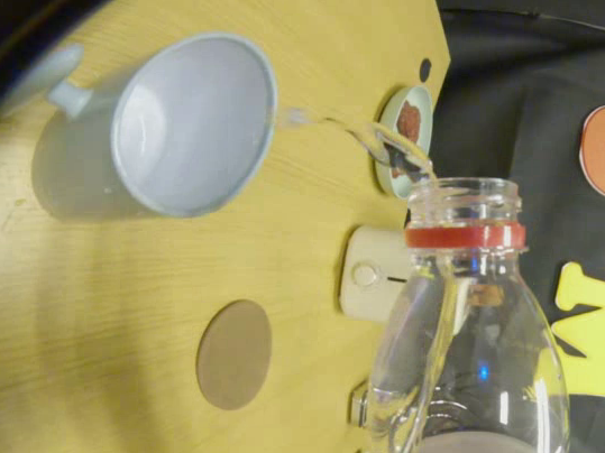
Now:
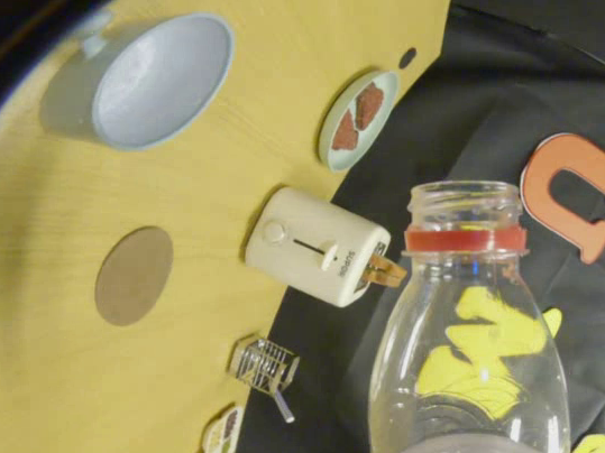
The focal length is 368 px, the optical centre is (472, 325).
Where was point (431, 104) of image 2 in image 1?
[469, 109]
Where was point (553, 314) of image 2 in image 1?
out of view
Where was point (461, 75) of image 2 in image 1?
[485, 74]
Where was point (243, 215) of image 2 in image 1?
[327, 266]
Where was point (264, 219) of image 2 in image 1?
[350, 264]
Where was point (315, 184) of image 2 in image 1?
[388, 216]
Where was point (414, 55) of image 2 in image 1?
[430, 66]
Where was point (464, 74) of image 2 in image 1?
[487, 72]
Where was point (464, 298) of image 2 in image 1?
moved
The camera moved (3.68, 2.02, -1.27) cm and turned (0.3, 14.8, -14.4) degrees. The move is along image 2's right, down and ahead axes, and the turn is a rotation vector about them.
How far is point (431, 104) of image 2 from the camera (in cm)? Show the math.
Match in image 1: (469, 109)
Lens distortion: too large to triangulate
Depth ~ 69.6 cm
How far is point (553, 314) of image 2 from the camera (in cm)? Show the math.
Match in image 1: out of view, so can't triangulate
Depth ~ 93.6 cm
